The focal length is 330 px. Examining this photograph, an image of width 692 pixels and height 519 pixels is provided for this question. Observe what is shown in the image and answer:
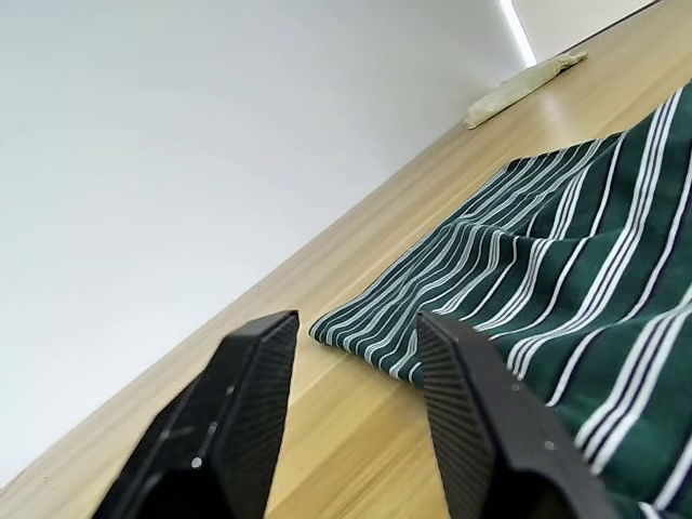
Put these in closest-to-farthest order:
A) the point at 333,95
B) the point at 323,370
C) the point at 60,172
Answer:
the point at 323,370 < the point at 60,172 < the point at 333,95

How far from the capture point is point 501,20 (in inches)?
31.66

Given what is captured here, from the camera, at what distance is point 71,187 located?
0.520m

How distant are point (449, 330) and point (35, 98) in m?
0.703

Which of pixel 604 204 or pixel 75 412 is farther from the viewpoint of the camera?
pixel 75 412

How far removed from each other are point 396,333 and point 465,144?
516 mm

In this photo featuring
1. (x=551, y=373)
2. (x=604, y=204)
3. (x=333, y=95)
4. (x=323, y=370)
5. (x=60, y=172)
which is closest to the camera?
(x=551, y=373)

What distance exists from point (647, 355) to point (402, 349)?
12.4 cm

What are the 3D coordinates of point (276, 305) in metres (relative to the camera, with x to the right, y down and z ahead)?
(-0.110, 0.036, 0.484)

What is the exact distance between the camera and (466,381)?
0.211 ft

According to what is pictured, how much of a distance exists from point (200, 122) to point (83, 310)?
0.378m

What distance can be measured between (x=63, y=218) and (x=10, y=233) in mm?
73

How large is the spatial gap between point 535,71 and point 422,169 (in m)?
0.296

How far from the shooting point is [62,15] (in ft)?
1.573

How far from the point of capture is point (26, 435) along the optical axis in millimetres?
526

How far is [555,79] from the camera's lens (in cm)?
61.6

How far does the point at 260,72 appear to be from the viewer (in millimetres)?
613

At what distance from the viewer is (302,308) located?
0.412 metres

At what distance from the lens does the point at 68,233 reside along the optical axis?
526 mm

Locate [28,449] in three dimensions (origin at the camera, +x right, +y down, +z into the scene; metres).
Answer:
(-0.531, 0.278, 0.528)

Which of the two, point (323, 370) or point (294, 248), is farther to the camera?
point (294, 248)

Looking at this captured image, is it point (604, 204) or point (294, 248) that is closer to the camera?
point (604, 204)

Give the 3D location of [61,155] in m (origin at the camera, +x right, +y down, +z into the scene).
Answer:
(-0.452, -0.197, 0.508)
